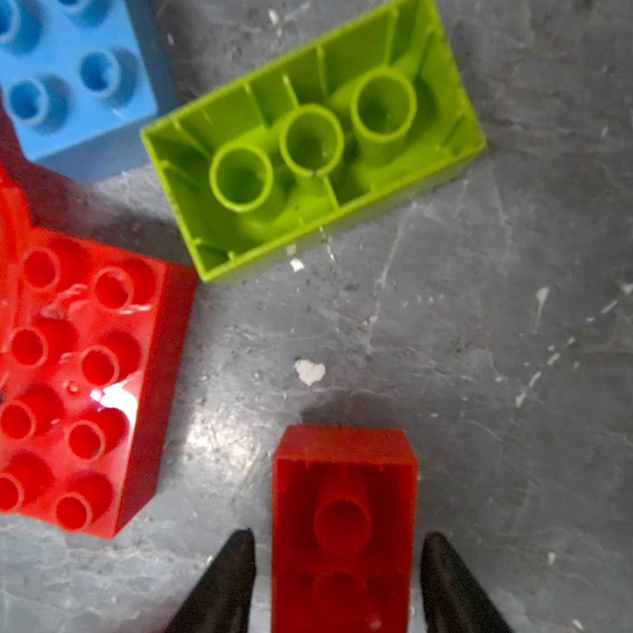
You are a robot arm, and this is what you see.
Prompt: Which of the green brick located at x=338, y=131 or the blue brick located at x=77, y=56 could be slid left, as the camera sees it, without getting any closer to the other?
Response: The blue brick

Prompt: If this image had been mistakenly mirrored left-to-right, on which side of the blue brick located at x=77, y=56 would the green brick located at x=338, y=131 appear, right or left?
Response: Left

